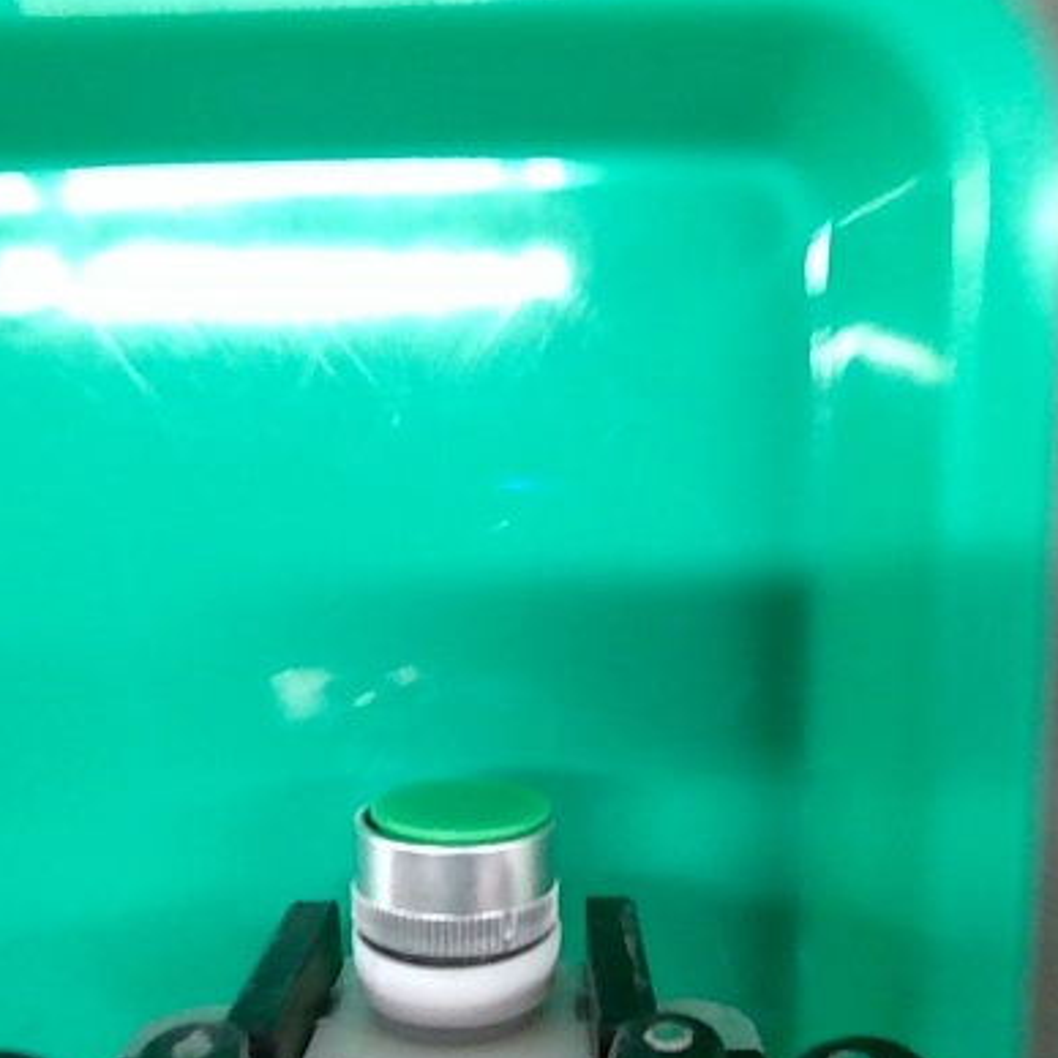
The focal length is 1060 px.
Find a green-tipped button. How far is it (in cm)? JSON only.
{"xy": [456, 813], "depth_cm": 13.9}
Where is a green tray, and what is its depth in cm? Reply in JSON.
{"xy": [244, 388], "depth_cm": 16.4}
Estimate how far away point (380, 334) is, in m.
0.162
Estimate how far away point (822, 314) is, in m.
0.158
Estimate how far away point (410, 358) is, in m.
0.162
